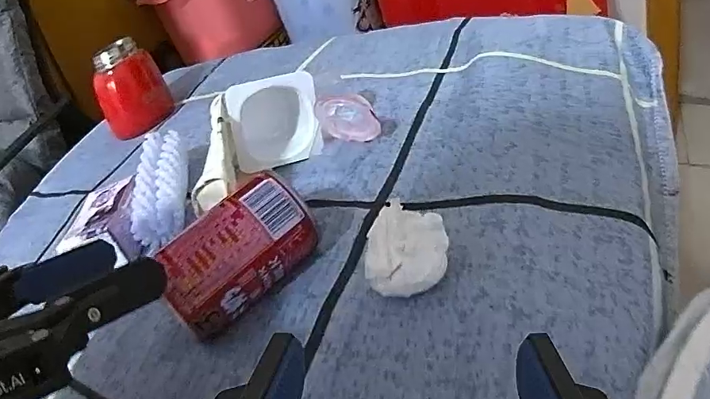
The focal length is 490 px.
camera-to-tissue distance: 8.3in
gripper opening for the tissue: 1.5in
